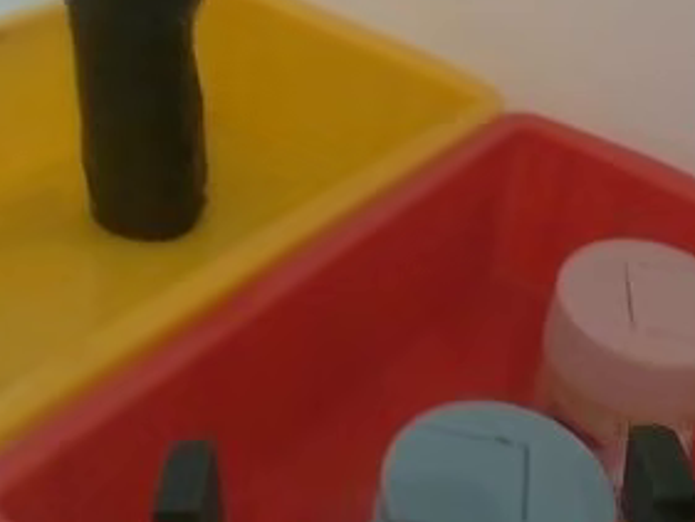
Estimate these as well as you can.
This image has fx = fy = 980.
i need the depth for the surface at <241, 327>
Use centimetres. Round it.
27

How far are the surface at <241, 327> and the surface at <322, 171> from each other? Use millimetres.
178

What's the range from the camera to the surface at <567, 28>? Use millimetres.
402

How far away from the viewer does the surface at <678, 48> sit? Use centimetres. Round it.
38

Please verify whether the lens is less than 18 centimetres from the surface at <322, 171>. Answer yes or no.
no

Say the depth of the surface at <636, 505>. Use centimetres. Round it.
16

